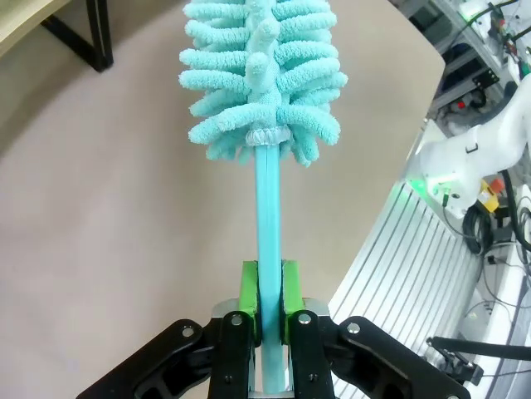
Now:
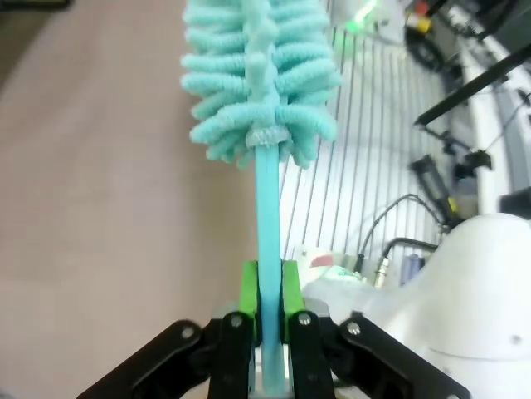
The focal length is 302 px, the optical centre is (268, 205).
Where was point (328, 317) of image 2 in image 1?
on the gripper
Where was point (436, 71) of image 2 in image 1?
[478, 256]
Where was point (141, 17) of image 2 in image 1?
[186, 137]
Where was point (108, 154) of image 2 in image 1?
[94, 322]
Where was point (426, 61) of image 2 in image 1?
[475, 241]
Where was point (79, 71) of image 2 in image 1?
[86, 191]
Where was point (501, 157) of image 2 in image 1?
[492, 371]
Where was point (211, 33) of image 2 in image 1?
moved
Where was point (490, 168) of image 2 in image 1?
[476, 384]
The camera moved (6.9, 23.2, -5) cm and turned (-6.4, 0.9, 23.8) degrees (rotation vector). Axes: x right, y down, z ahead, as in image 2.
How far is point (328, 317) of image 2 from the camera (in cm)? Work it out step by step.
Same point in image 1: it moves with the camera, so can't triangulate
Depth by eye ≈ 11.5 cm
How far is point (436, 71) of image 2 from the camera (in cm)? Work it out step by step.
Same point in image 1: (478, 256)
Lens distortion: too large to triangulate
Depth by eye ≈ 78.4 cm
